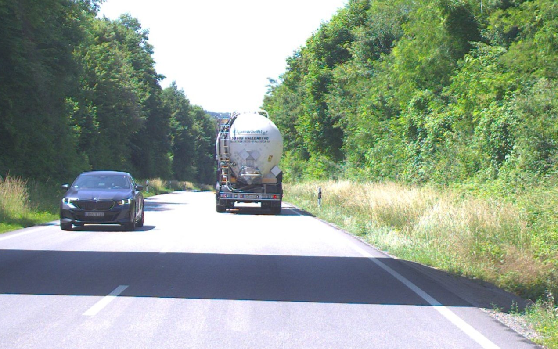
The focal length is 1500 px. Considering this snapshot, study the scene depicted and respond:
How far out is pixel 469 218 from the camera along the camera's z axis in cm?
3172

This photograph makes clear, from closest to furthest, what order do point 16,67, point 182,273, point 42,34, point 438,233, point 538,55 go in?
point 182,273 → point 438,233 → point 538,55 → point 16,67 → point 42,34

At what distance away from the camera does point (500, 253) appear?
27.4 meters

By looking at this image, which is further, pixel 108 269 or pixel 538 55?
pixel 538 55

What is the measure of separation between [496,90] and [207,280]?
33885 millimetres

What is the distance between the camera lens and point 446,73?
6335cm

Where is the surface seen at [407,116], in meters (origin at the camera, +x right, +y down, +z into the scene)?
(6.10, -2.71, 71.43)

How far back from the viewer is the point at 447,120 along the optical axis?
199ft

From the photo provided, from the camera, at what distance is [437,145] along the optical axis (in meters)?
64.7

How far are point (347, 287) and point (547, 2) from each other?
3218cm

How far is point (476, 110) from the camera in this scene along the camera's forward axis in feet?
188

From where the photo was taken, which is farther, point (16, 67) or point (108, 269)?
point (16, 67)

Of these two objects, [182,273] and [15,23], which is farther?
[15,23]

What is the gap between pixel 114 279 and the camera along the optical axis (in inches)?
810

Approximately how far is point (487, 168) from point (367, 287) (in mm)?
31963

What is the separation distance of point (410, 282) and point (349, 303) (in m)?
3.74

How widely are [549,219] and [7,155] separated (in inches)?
1753

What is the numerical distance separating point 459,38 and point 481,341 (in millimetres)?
49491

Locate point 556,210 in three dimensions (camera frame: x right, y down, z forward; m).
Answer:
(6.03, 0.77, 32.68)

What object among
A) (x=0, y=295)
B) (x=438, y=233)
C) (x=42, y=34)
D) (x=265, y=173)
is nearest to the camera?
(x=0, y=295)

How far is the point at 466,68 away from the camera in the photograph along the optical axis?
62.0 meters

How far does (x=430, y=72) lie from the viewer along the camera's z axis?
63.2 m

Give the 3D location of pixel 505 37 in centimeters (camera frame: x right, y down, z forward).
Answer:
(862, -514, 5704)
